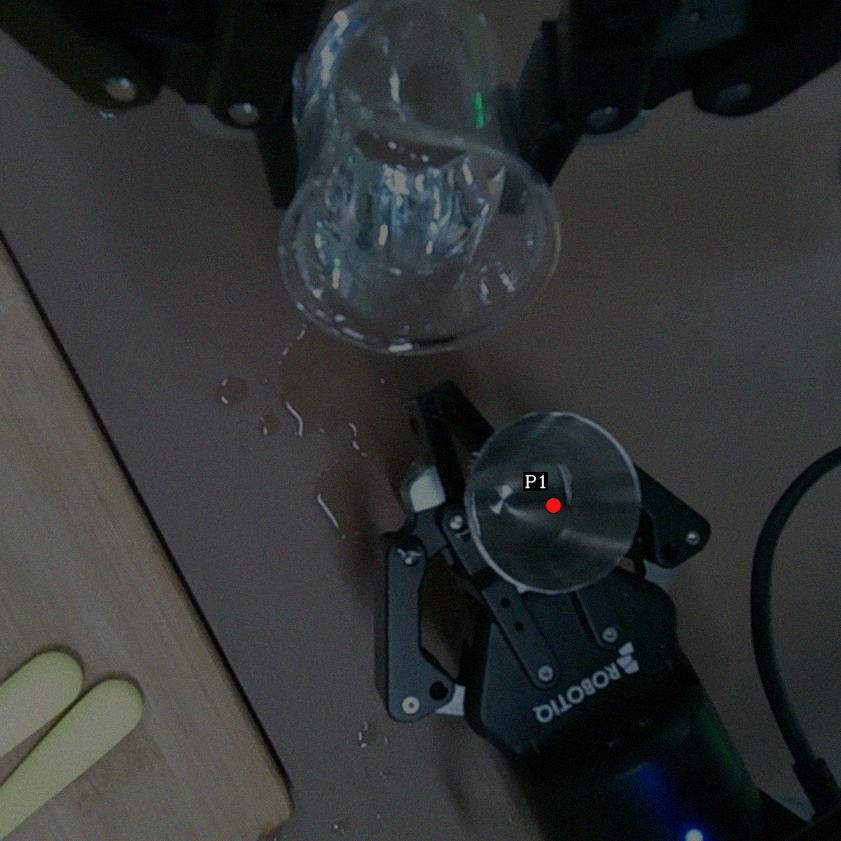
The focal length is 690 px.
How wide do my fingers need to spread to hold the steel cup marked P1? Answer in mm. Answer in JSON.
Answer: {"estimate_mm": 44}
